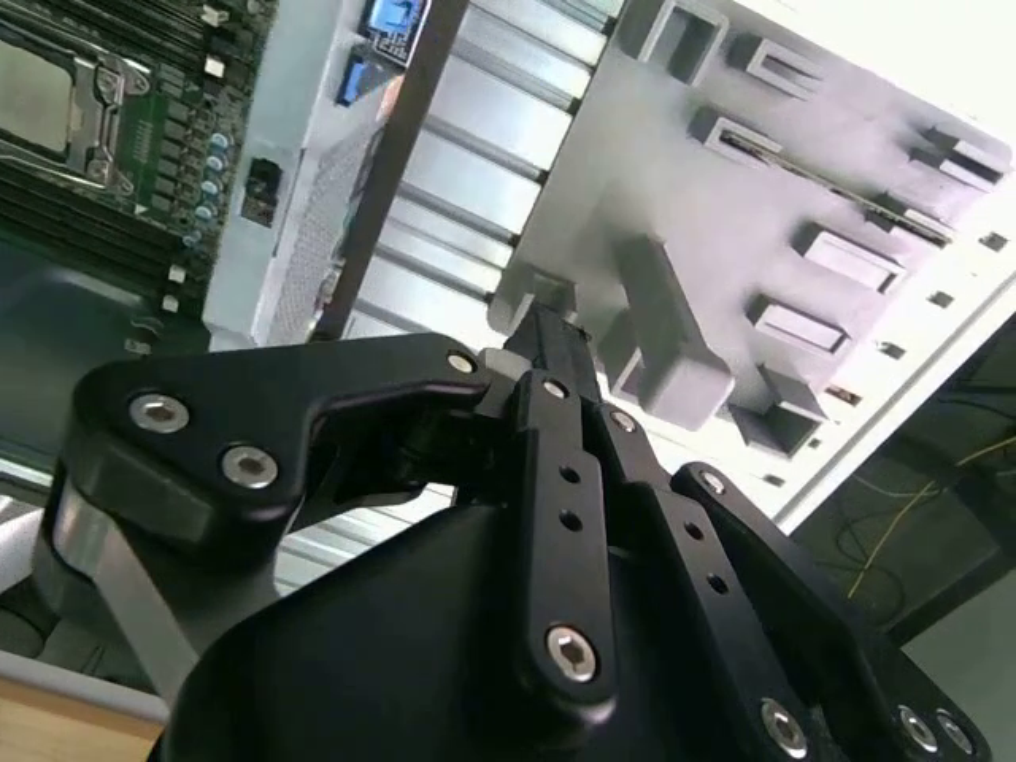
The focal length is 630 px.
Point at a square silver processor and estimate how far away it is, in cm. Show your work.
Location: (37, 88)
Endpoints: (36, 54), (36, 145)
Apparent span = 145 - 54 = 91 px
Actual span ≈ 4.3 cm
Distance from the camera = focal length × actual span / apparent span = 630 × 4.3 / 91 = 29.8 cm
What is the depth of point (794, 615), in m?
0.099
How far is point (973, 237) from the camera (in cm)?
35.3
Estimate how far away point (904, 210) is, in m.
0.317
